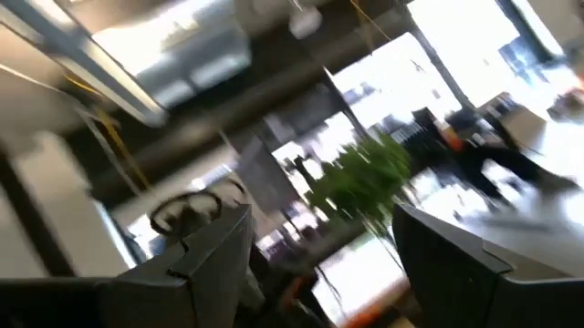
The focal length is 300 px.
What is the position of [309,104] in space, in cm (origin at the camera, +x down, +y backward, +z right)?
(-73.6, -358.0, 15.6)

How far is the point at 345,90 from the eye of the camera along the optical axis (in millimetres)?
3621

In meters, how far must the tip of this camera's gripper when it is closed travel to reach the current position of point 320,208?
0.498

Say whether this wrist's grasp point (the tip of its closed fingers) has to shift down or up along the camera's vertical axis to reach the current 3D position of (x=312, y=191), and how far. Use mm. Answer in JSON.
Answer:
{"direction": "down", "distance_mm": 35}

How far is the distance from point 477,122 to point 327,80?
1.688 metres

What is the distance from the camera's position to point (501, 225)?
2.702m

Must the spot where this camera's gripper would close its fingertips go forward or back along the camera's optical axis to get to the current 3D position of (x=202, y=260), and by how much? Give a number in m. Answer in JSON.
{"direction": "back", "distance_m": 0.046}

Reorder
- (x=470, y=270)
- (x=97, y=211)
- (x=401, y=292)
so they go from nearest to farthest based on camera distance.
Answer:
1. (x=470, y=270)
2. (x=401, y=292)
3. (x=97, y=211)

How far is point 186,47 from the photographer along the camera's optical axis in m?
2.717

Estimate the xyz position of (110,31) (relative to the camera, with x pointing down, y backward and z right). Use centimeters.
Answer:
(-97.7, -213.0, -136.0)

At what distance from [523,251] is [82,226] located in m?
4.055

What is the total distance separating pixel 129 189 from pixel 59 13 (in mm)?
2470

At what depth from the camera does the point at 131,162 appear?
3338 millimetres

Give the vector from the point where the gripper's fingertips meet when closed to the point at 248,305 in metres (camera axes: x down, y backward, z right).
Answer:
(0.131, -0.203, -0.062)

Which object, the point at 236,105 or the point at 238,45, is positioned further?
the point at 236,105

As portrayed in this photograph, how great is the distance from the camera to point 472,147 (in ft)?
9.876

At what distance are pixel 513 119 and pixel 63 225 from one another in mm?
4697

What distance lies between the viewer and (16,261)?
8.393 feet

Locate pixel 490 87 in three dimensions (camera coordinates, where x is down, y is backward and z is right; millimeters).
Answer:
(-984, -3727, 2467)

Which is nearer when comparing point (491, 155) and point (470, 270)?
point (470, 270)

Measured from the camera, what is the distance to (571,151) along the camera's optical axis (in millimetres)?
3044

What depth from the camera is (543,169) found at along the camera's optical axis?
2873 millimetres

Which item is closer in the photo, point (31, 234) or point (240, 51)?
point (31, 234)

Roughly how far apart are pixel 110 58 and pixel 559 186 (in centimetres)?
375.1

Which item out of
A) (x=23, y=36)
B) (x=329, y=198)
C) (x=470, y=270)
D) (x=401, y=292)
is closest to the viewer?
(x=470, y=270)

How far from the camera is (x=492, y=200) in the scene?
3.113m

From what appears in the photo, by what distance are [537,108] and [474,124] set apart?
5.156ft
